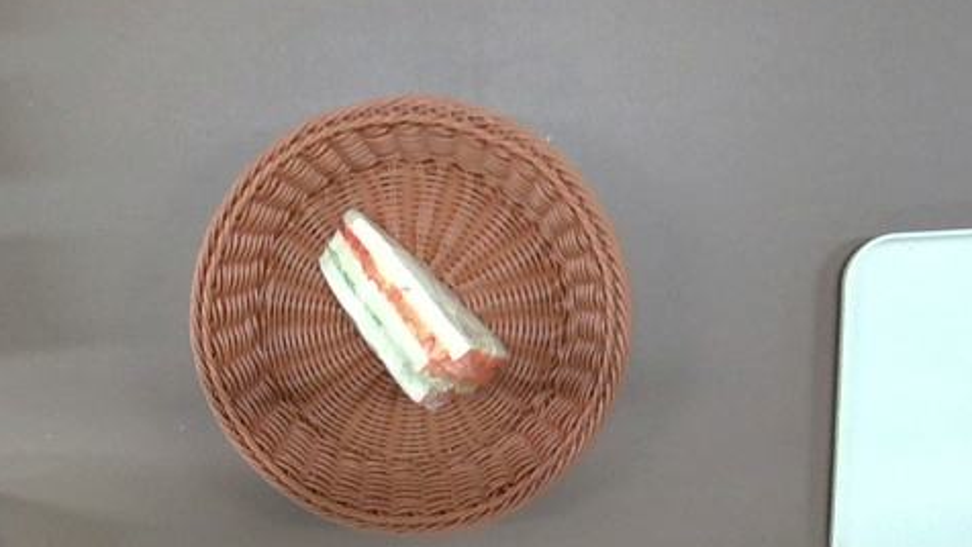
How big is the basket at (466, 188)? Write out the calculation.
Actual size: about 29.1 cm
Opposite edges: (256, 160), (565, 469)
Size in the image = sqrt((565 - 256)^2 + (469 - 160)^2) = 437 px
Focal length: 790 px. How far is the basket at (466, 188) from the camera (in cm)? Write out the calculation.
Distance from the camera = focal length * actual size / size in the image = 790 * 29.1 / 437 = 52.6 cm
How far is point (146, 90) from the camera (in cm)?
55.5
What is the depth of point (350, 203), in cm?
55.5
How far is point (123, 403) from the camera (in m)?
0.601
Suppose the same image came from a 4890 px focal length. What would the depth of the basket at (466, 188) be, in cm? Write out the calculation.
Distance from the camera = focal length * actual size / size in the image = 4890 * 29.1 / 437 = 325.6 cm
